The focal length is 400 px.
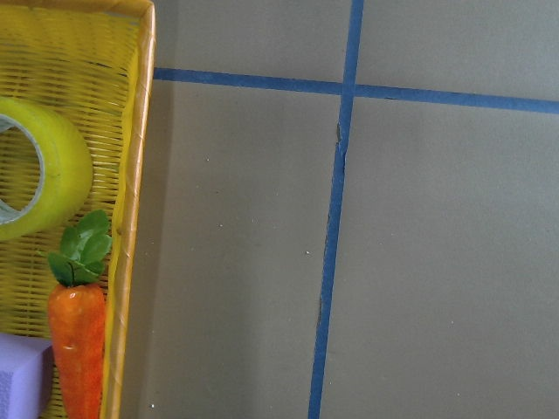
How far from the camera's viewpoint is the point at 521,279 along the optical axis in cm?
34.0

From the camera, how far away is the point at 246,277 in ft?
1.14

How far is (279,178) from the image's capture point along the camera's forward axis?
1.125 feet

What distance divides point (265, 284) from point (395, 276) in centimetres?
11.1

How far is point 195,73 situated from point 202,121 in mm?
41

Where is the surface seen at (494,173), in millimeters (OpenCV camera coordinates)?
(178, -29, 336)

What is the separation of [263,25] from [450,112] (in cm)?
17.1

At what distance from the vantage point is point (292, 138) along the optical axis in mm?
341

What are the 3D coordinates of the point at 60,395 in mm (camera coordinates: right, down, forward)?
(-188, 161, 344)

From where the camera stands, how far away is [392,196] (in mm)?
340

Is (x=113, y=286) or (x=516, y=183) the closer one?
(x=113, y=286)

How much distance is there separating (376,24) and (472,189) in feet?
0.52

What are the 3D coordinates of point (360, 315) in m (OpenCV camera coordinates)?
(0.068, 0.092, 0.347)

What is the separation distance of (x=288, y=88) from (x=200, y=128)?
82mm

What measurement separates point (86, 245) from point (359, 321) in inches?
9.26

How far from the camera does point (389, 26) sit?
0.33 meters

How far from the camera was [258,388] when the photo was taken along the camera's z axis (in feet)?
1.16

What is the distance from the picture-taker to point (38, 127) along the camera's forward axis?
291 mm

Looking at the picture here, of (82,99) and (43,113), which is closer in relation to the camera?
(43,113)

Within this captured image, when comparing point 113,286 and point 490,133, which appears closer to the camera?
point 113,286

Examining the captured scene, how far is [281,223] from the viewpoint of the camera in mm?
345
